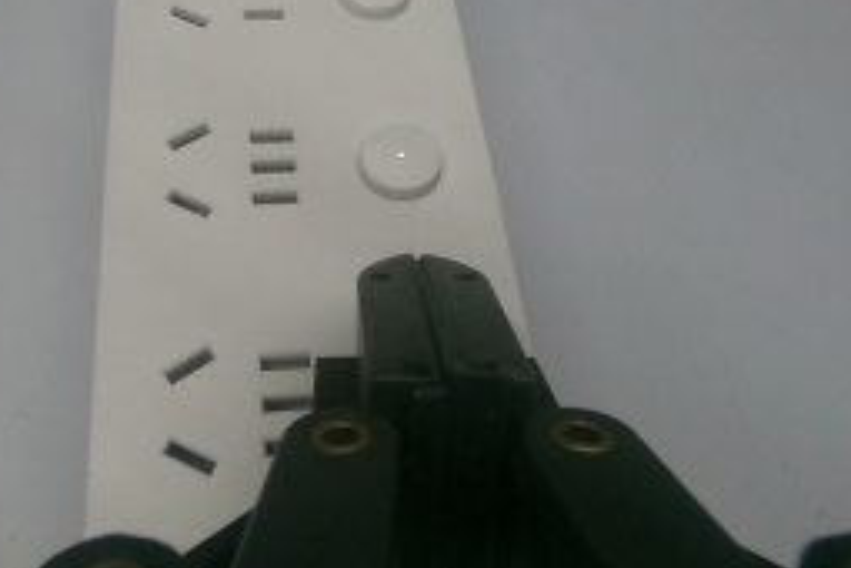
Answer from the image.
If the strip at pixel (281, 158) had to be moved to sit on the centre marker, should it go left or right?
right

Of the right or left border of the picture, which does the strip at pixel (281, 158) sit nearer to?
left

